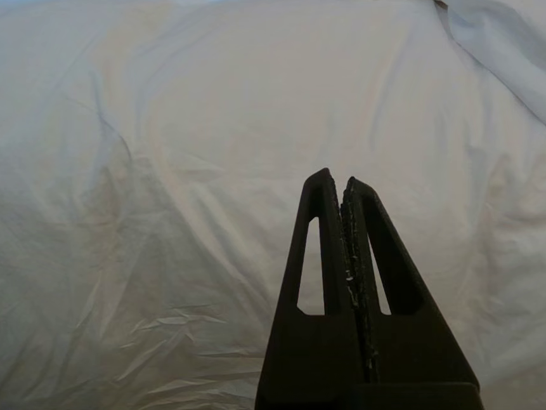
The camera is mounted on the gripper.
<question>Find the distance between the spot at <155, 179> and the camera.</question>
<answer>0.340 m</answer>
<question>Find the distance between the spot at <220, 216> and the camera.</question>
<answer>0.329 m</answer>
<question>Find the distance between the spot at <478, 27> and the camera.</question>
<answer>0.354 m</answer>
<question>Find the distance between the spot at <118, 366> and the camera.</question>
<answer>0.412 m</answer>
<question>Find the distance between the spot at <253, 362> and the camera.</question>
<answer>0.382 m</answer>
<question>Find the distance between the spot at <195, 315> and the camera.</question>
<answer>0.370 m</answer>
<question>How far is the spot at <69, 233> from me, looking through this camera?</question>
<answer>0.363 m</answer>
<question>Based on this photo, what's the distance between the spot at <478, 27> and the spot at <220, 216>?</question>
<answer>0.286 m</answer>
